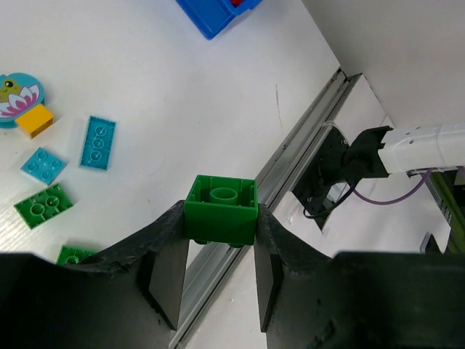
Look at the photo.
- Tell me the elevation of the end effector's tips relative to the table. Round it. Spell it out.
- Twenty-seven centimetres.
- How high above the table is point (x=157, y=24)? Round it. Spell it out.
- Zero centimetres.
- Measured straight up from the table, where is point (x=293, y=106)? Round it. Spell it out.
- Zero centimetres.
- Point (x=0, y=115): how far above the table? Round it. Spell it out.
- Three centimetres.
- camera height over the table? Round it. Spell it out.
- Forty centimetres.
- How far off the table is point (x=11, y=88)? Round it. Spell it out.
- Three centimetres.
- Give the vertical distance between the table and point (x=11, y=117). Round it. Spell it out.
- Three centimetres.
